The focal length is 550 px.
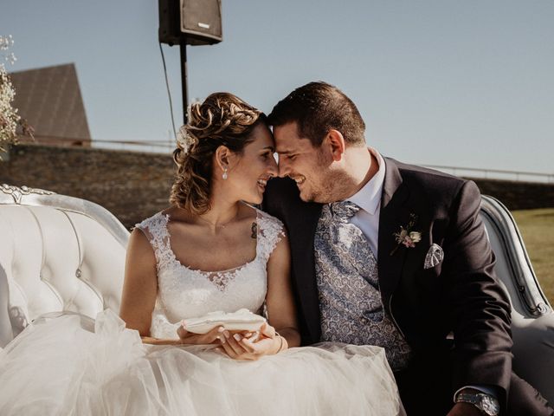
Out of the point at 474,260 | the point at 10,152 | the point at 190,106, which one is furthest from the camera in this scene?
the point at 10,152

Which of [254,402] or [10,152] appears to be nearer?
[254,402]

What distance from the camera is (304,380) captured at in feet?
6.39

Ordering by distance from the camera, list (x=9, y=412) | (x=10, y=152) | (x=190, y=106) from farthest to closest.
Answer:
(x=10, y=152)
(x=190, y=106)
(x=9, y=412)

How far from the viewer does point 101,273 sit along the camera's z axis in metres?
2.91

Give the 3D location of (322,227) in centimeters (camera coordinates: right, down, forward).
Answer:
(21, 9, 251)

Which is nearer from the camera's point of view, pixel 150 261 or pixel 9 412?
pixel 9 412

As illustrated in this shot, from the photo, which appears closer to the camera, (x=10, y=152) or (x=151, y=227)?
(x=151, y=227)

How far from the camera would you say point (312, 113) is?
2.48 meters

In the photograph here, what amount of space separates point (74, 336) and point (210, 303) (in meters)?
0.65

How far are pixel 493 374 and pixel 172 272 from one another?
1.39 metres

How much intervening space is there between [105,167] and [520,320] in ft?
64.7

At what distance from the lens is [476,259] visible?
7.27 feet

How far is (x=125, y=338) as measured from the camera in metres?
1.99

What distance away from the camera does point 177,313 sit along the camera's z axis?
2.51 m

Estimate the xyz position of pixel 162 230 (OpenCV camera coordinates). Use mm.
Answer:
(-537, 107, 2562)

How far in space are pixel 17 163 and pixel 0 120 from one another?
1829cm

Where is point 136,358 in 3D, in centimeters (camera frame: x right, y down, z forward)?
(-49, 53, 192)

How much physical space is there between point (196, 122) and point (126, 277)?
0.78m

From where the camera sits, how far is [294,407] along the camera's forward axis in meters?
1.84

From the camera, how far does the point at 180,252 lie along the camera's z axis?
8.36 feet

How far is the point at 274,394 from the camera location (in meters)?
1.84

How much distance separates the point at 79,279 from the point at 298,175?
1.31 m
